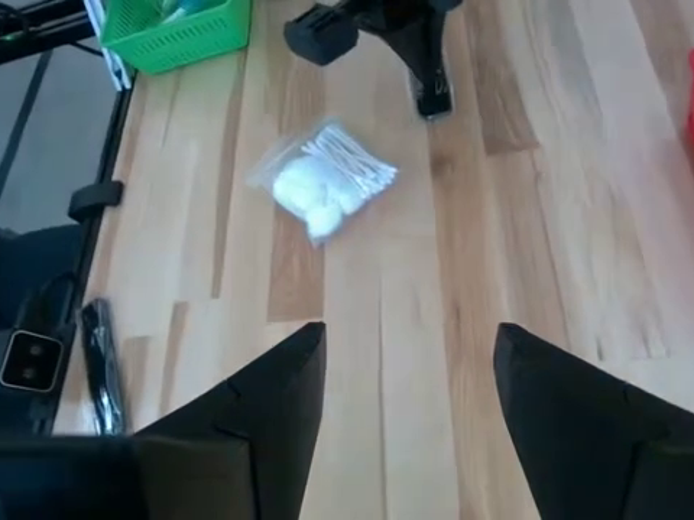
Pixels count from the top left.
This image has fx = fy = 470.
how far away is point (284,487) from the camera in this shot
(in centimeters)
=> 7.4
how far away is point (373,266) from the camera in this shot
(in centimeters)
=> 35.2
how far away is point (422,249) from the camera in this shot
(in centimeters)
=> 34.5
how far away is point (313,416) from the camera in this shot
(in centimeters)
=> 9.2
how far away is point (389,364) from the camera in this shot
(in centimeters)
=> 31.9
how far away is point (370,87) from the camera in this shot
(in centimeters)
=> 42.4
